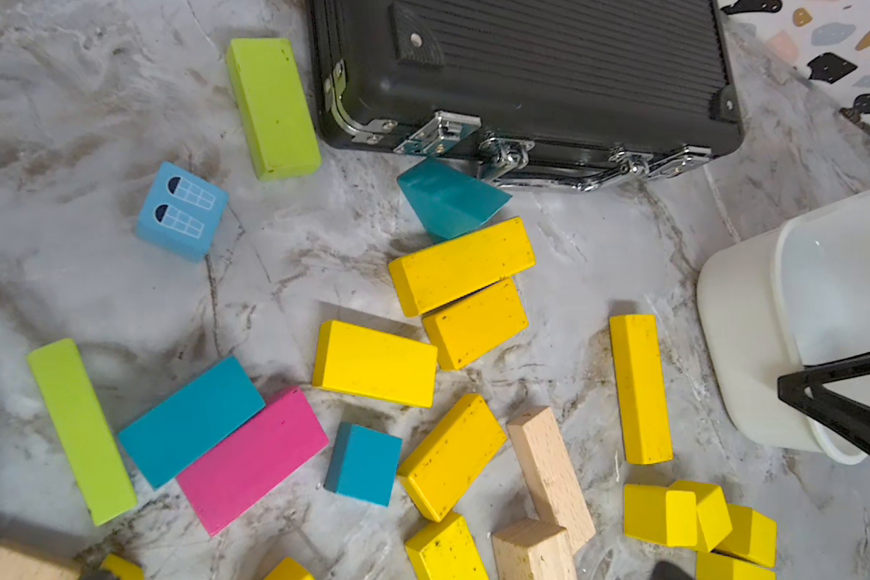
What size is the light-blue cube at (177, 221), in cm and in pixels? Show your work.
Real size ≈ 3.1 cm
Edges: (166, 248), (197, 177)
Size in pixels = sqrt((197 - 166)^2 + (248 - 177)^2) = 77 px
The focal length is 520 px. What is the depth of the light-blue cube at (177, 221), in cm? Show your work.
Distance from the camera = focal length * real size / size in pixels = 520 * 3.1 / 77 = 20.9 cm
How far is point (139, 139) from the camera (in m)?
0.23
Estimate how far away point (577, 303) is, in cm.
34.2
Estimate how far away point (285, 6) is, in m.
0.27
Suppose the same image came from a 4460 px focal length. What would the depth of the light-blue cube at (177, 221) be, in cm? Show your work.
Distance from the camera = focal length * real size / size in pixels = 4460 * 3.1 / 77 = 179.6 cm
